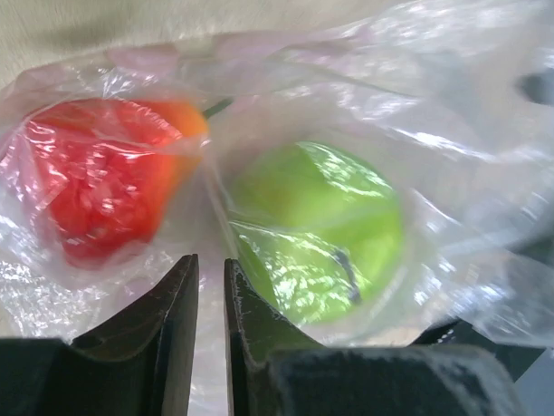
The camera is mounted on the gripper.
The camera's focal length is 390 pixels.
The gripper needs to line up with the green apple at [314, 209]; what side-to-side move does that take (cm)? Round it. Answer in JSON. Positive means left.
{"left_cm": -4}
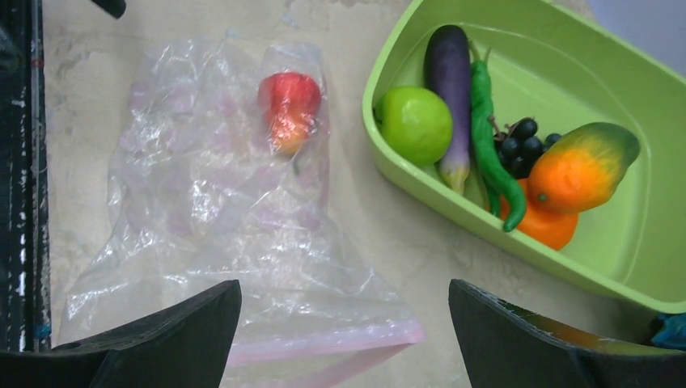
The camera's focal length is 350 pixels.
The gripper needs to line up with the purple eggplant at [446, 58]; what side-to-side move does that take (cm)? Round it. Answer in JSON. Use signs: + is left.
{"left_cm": -11}
